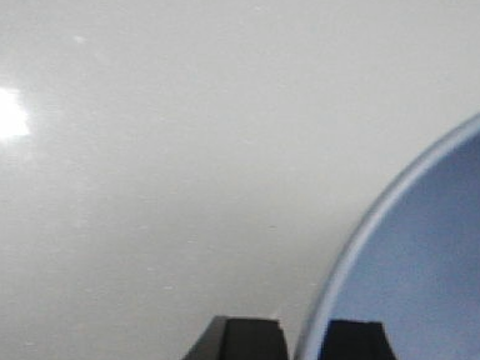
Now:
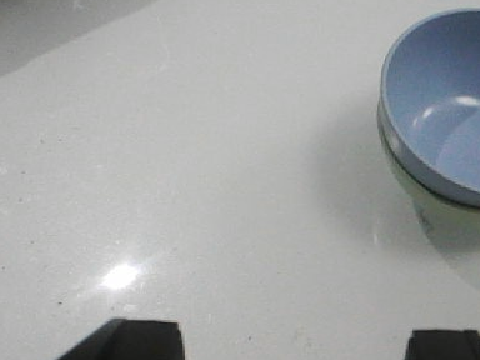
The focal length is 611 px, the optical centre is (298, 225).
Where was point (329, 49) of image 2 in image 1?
[282, 124]
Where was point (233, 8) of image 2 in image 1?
[134, 23]
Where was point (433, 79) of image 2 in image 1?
[438, 249]
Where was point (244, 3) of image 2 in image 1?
[152, 15]
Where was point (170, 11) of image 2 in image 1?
[30, 16]
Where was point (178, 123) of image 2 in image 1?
[44, 241]
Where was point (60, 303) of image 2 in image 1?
out of view
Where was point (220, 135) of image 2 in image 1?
[112, 271]
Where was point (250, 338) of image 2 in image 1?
out of view
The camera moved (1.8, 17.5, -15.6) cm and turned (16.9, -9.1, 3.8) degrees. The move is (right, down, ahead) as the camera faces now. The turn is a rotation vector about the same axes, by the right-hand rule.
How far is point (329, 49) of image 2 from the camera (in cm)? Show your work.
Same point in image 1: (282, 124)
Lens distortion: small
Without the rotation = (282, 124) rotated by (-16.9, 9.1, -3.8) degrees = (379, 304)
Disparity in y = 304 - 49 = 255 px
Pixels from centre = 304 - 225 = 79 px
Depth = (focal length · move down - pixels from centre · move ahead) / disparity = (611 · 17.5 - 79 · (-15.6)) / 255 = (10692.5 - (-1232.4)) / 255 = 11924.9 / 255 = 46.8 cm
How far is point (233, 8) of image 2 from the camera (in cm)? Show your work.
Same point in image 1: (134, 23)
Lens distortion: small
Without the rotation = (134, 23) rotated by (-16.9, 9.1, -3.8) degrees = (234, 221)
Disparity in y = 221 - 8 = 213 px
Pixels from centre = 221 - 225 = -4 px
Depth = (focal length · move down - pixels from centre · move ahead) / disparity = (611 · 17.5 - (-4) · (-15.6)) / 213 = (10692.5 - 62.4) / 213 = 10630.1 / 213 = 49.9 cm
